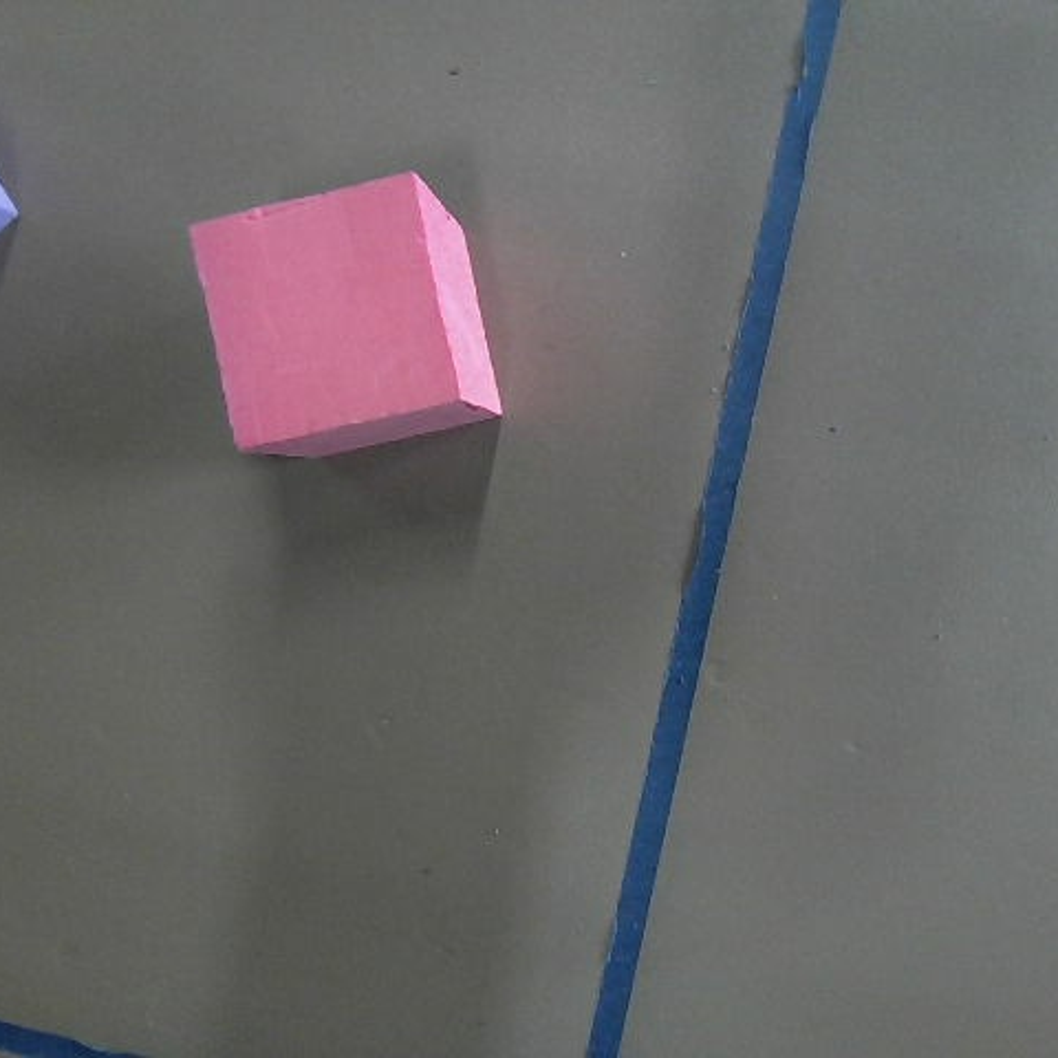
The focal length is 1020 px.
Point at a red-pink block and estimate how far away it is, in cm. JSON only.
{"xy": [340, 292], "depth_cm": 26.4}
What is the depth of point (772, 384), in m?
0.319
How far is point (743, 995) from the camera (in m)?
0.326
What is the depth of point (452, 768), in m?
0.328
